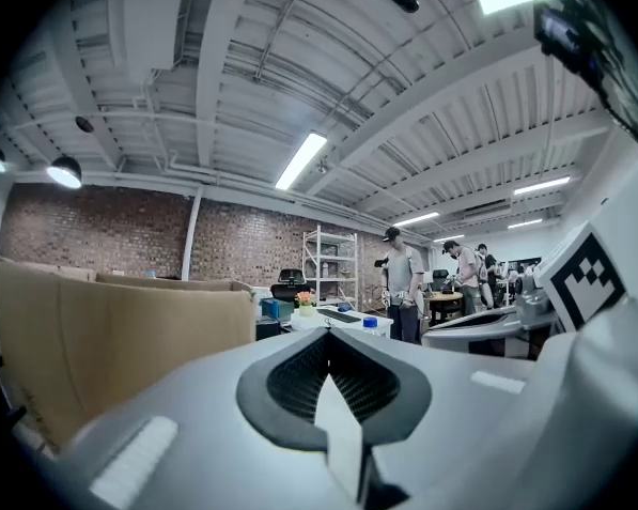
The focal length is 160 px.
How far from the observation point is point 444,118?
1.306m

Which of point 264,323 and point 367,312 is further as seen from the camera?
point 367,312

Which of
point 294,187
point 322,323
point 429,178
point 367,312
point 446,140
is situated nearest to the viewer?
point 322,323

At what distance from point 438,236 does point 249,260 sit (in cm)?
623.7

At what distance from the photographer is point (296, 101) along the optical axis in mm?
1380

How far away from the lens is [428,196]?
10.954ft

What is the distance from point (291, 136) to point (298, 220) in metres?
1.760

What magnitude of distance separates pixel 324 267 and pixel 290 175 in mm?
1720

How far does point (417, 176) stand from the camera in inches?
101.99

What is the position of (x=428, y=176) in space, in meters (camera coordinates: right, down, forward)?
(1.998, -1.433, 2.417)

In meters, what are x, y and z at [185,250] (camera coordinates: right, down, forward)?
(-2.065, -0.051, 2.104)

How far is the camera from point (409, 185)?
275.2 centimetres

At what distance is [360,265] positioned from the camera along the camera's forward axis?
4.225 metres

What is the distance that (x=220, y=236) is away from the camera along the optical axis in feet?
8.386

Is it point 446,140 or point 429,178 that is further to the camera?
point 429,178

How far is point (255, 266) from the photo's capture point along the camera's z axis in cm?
284.8

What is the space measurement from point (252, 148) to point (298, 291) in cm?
224.4

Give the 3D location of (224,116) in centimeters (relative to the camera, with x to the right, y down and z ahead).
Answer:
(-120.4, -172.9, 147.0)

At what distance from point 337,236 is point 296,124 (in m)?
2.074

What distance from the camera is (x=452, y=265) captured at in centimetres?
481.8

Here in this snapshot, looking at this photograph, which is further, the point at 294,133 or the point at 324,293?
the point at 324,293

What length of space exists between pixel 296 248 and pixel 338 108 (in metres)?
2.533

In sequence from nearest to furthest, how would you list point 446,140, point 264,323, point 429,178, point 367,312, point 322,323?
point 264,323
point 322,323
point 446,140
point 429,178
point 367,312
